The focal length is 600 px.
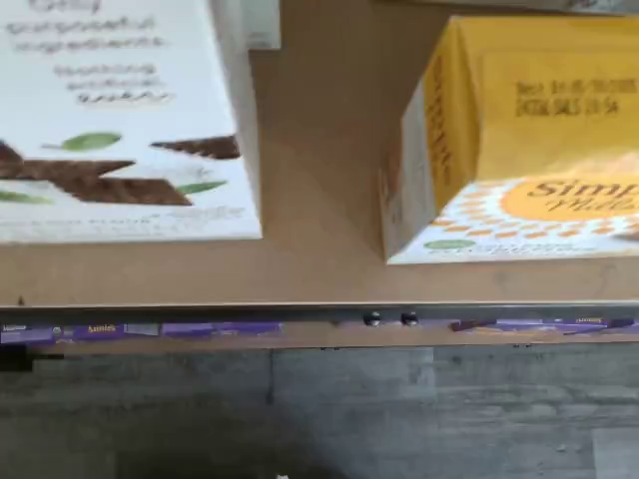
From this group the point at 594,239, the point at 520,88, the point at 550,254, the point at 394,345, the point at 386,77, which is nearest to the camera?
the point at 520,88

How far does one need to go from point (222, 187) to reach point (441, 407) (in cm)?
87.8

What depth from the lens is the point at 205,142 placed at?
153mm

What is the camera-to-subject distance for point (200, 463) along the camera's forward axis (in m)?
0.96

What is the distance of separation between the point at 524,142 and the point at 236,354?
898 mm

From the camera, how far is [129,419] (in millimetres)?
972

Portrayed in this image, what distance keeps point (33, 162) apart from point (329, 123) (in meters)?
0.16

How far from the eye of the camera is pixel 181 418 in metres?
0.98

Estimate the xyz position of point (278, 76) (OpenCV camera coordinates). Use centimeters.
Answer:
(-2.4, -8.5, 29.4)

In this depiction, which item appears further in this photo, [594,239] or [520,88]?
[594,239]

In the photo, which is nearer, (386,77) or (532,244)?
(532,244)

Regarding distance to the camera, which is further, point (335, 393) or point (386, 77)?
point (335, 393)

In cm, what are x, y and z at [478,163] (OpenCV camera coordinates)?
(3.7, -2.1, 14.8)

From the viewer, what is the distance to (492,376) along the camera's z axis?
1.01 m

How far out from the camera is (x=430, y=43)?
30.3 cm

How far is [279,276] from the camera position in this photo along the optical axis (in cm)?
27.6

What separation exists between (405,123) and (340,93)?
0.09 metres

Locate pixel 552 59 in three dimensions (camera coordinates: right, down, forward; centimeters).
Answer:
(5.5, -4.7, 14.9)

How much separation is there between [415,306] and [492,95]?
0.16 meters

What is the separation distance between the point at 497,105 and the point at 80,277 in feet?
0.67

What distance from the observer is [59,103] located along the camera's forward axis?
5.00 inches

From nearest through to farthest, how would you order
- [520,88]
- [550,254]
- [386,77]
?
[520,88]
[550,254]
[386,77]

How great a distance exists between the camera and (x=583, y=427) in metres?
1.00
